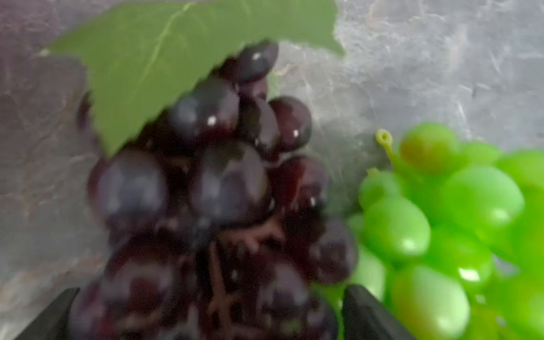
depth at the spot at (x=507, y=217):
108 mm
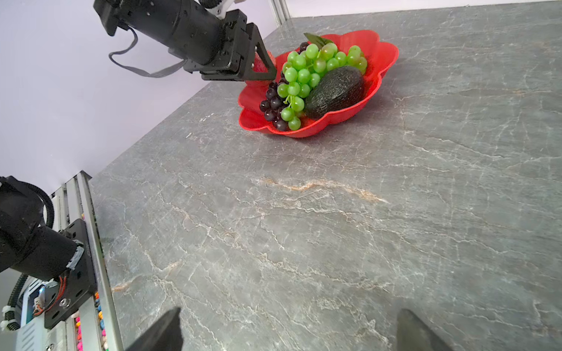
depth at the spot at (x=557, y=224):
188 mm
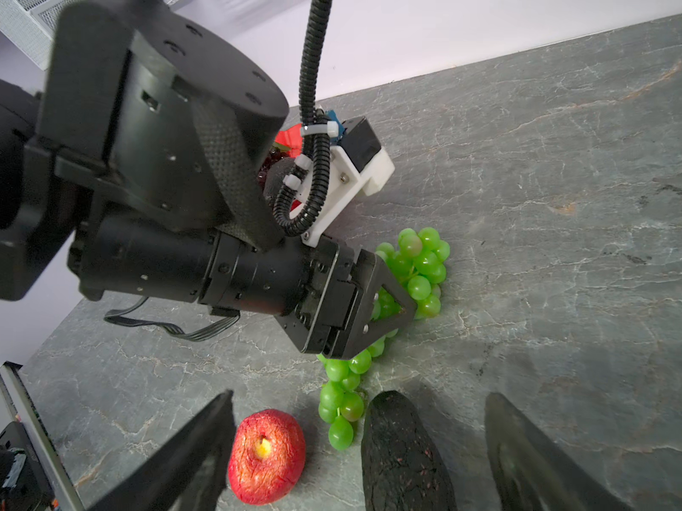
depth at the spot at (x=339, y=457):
227 mm
